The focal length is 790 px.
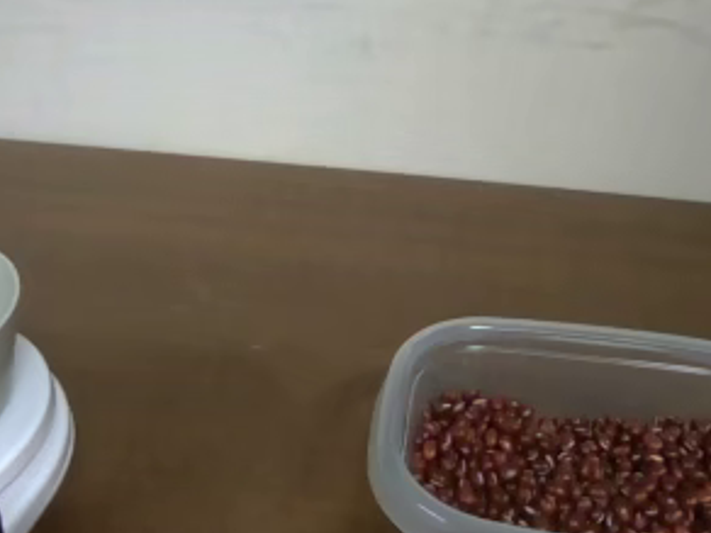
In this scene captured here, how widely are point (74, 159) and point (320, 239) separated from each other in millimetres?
231

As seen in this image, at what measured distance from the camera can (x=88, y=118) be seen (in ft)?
2.12

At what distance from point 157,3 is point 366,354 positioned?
338 mm

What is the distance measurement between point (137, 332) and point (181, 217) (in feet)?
0.45

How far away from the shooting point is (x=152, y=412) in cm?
37.6

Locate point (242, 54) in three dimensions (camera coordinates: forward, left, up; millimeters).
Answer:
(605, 85, 161)

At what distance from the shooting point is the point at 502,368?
0.32 m

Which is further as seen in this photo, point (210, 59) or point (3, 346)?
point (210, 59)

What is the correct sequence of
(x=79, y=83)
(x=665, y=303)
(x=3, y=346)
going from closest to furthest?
1. (x=3, y=346)
2. (x=665, y=303)
3. (x=79, y=83)

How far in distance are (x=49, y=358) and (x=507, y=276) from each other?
10.58 inches

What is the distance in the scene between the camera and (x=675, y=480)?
0.28 meters

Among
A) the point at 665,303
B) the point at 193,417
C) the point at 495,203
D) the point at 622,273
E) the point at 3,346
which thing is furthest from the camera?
the point at 495,203

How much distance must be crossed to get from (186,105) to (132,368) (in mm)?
289

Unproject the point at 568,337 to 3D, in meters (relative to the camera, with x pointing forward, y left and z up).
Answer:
(0.311, -0.085, -0.028)

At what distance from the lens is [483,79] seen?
586 mm

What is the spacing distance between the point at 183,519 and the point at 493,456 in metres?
0.13

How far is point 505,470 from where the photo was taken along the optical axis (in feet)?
0.94

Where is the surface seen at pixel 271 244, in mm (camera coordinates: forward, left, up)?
(522, 54, 14)

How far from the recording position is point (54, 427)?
0.33 m

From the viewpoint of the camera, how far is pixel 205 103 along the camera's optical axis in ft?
2.06

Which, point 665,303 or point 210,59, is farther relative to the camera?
point 210,59

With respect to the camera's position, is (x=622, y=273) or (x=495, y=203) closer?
(x=622, y=273)

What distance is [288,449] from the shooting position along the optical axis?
1.173 ft
